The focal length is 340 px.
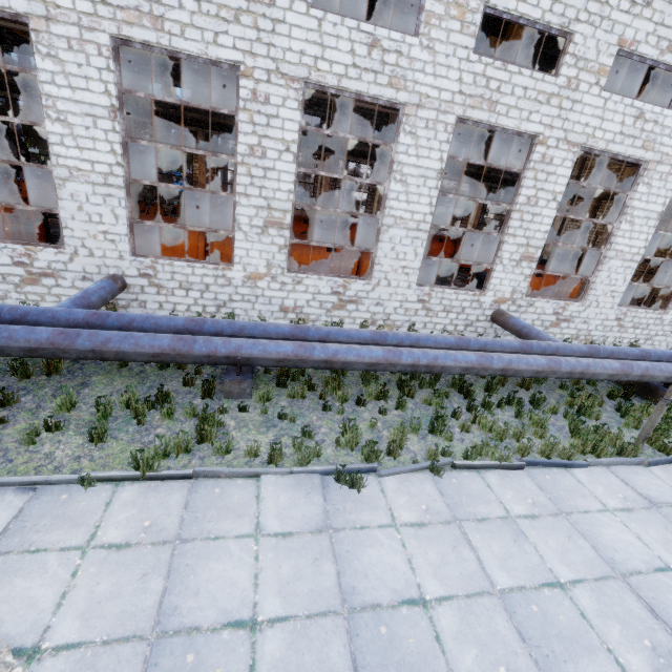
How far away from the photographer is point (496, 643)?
3771 mm

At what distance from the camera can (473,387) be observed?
930 centimetres

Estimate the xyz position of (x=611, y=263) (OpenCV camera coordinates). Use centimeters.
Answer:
(1057, -280, 1288)

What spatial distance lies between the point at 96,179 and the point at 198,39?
4.32m

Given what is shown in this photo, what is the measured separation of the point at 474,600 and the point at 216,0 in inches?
495

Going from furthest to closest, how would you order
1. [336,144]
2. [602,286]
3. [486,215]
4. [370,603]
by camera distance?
[486,215], [336,144], [602,286], [370,603]

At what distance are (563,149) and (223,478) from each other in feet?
44.0

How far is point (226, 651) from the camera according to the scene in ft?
11.0

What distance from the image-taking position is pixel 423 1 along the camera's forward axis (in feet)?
28.4

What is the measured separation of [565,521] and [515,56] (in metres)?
18.8

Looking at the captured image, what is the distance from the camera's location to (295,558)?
14.1ft

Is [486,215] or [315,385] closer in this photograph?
[315,385]

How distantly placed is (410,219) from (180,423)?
8781mm

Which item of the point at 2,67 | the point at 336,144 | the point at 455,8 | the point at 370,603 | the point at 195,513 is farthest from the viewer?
the point at 336,144

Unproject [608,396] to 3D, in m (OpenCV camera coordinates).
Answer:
(8.05, 1.78, 9.93)

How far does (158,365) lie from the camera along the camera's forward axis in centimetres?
798

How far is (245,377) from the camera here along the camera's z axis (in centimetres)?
711

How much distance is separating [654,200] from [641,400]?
7484 mm

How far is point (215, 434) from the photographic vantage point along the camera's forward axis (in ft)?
19.7

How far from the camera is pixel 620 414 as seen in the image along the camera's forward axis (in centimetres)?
916

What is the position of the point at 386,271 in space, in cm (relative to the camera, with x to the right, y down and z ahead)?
(172, -218, 1136)

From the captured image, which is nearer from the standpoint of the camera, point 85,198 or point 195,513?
point 195,513

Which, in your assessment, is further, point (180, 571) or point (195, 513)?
point (195, 513)
